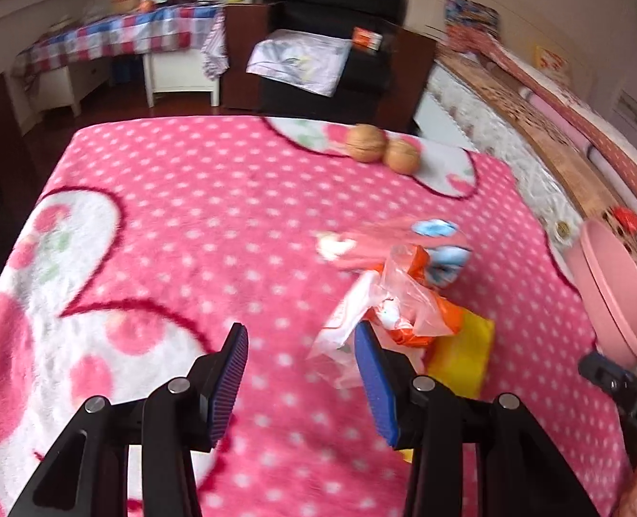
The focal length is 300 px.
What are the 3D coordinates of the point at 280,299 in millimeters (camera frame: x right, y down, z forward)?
(-22, 24, 169)

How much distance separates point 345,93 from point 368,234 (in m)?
1.244

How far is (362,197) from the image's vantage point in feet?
0.781

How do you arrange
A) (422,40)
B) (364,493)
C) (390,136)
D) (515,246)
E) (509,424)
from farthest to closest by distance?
1. (422,40)
2. (390,136)
3. (515,246)
4. (364,493)
5. (509,424)

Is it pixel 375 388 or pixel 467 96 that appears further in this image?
pixel 467 96

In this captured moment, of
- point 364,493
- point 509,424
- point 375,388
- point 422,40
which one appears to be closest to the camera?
point 509,424

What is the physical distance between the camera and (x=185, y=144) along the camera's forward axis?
0.768 feet

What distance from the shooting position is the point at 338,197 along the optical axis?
0.762ft

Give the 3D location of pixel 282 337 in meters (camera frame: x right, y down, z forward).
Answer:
(-0.019, 0.043, 0.155)

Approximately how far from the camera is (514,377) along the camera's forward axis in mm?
163

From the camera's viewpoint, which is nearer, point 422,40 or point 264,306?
point 264,306

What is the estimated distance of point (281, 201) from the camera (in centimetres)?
21.7

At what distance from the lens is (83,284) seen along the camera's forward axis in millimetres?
142

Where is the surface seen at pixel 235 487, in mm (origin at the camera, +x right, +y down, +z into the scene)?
(-37, 106, 102)

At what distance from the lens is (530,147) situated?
60.6 centimetres

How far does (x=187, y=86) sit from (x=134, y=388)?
4.934 feet

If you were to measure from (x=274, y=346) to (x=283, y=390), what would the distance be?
0.025 meters

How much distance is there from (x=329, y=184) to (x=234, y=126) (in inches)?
4.37

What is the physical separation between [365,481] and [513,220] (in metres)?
0.289

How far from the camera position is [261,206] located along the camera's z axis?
0.209 m

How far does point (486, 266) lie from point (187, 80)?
1492mm

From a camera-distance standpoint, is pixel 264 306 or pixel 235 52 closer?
pixel 264 306

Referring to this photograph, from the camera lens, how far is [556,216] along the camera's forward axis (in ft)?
1.756
